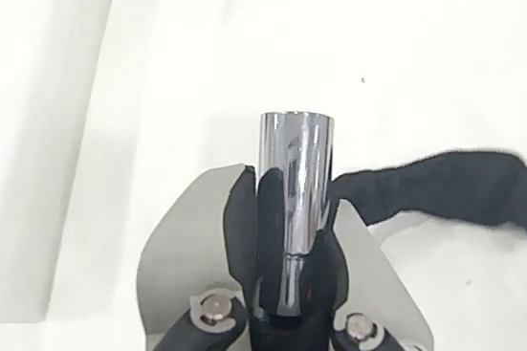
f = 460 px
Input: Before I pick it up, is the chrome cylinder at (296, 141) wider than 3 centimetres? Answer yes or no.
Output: No.
